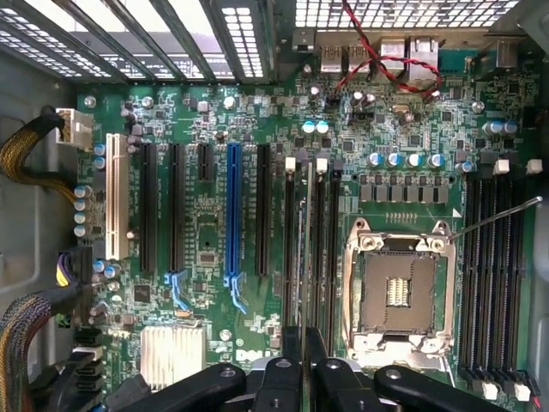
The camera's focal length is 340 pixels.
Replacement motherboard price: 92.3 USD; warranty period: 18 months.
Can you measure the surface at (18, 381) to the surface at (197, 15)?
8 in or so.
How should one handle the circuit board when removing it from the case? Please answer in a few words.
By its edges, avoiding static discharge.
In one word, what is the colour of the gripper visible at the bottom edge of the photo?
Black
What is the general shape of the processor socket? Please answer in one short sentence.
The processor socket is roughly rectangular.
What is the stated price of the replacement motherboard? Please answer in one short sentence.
The replacement motherboard is priced at 92.3 USD.
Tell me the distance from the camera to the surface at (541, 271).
Approximately 9 in.
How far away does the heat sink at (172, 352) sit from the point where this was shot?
Around 9 in.
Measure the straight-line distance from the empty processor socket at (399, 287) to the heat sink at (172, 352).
Roughly 7 in in a straight line.
